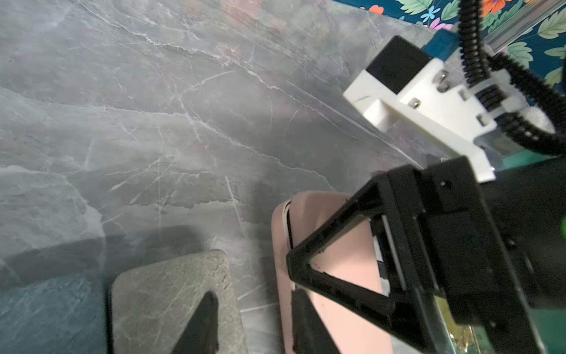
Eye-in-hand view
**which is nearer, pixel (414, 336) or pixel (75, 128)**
pixel (414, 336)

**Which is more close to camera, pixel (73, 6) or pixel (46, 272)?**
pixel (46, 272)

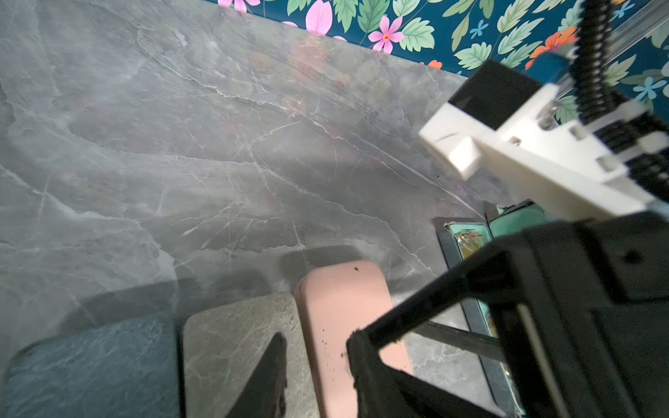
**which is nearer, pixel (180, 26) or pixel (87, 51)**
pixel (87, 51)

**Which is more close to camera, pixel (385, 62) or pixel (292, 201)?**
pixel (292, 201)

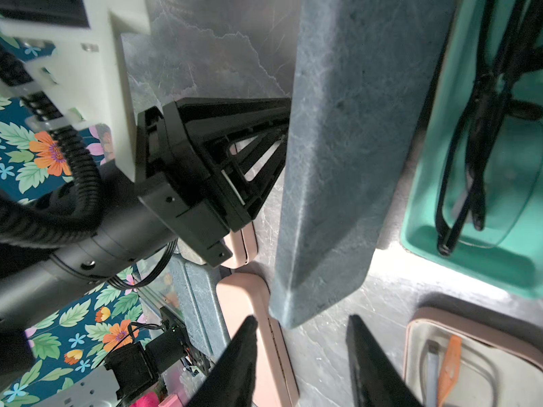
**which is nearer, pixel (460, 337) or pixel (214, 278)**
pixel (460, 337)

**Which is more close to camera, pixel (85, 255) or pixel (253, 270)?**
pixel (85, 255)

